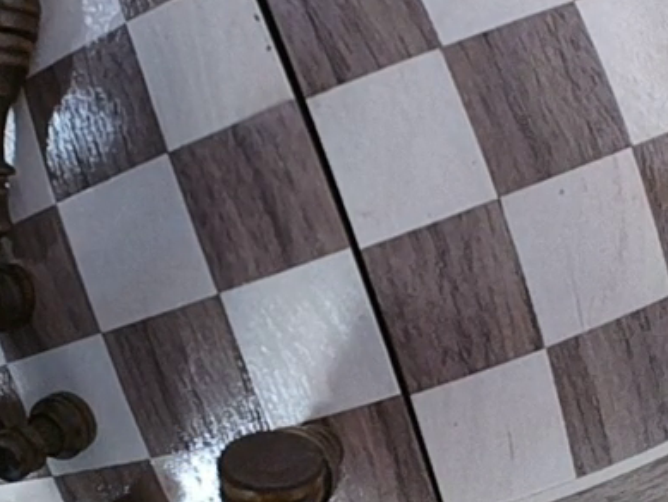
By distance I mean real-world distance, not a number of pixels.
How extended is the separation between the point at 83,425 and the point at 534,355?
3.83 inches

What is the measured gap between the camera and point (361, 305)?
112mm

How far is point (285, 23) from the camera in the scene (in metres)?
0.11

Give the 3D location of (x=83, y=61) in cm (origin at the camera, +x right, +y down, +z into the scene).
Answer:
(-5.4, -4.2, 11.5)

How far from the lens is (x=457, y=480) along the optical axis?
0.11 meters

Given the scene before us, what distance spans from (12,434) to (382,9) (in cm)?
11.1

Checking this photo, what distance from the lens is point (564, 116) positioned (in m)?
0.10

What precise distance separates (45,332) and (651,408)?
0.13 meters

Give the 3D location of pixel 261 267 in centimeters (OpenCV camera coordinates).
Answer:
(-1.4, 0.3, 11.4)

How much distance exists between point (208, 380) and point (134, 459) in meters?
0.03

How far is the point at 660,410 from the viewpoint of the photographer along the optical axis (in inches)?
4.24

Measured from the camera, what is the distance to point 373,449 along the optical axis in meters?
0.12

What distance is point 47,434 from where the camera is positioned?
110 mm

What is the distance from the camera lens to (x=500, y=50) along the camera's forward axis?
4.14 inches

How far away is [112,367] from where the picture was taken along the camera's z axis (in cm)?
12.0

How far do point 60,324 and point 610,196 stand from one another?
119mm

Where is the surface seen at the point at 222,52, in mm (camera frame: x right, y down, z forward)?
(-22, -40, 111)

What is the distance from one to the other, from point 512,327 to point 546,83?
4.7 cm
